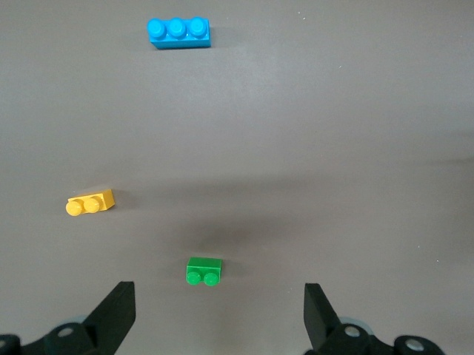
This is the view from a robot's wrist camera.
<question>how far to the blue brick near [176, 32] from gripper tips in each direction
Give it in inches.</question>
<answer>3.4 inches left / 10.4 inches up / 11.7 inches forward.</answer>
<question>Sideways, where's the green brick near [201, 269] compared to the fingertips in inches?</question>
<answer>2.3 inches left.</answer>
<question>How far would the fingers have to move in a straight line to touch the yellow block in inches?</question>
<answer>15.9 inches.</answer>
<question>How much does the wrist need to advance for the fingertips to be even with the green brick near [201, 269] in inches?</question>
<answer>13.9 inches.</answer>
